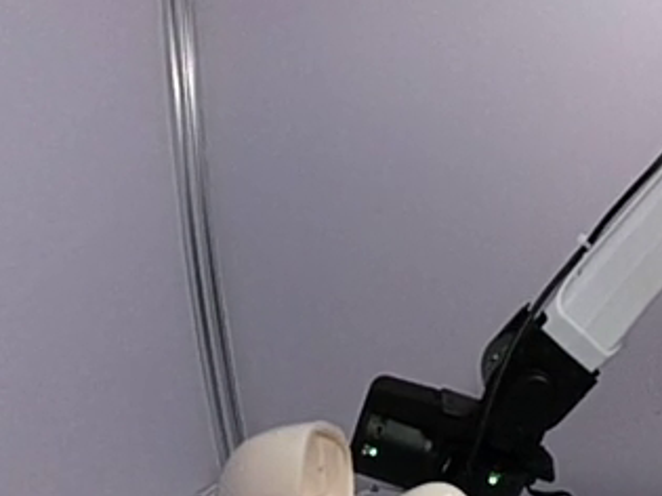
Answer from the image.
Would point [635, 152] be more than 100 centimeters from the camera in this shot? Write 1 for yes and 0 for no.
0
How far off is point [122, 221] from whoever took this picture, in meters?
I'd estimate 0.856 meters.
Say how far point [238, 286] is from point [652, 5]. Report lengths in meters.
Roughly 0.618 meters.
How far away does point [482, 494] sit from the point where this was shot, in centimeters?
Roughly 44.8 centimeters.
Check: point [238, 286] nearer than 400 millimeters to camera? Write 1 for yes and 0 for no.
0
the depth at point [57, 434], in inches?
Approximately 28.8 inches.
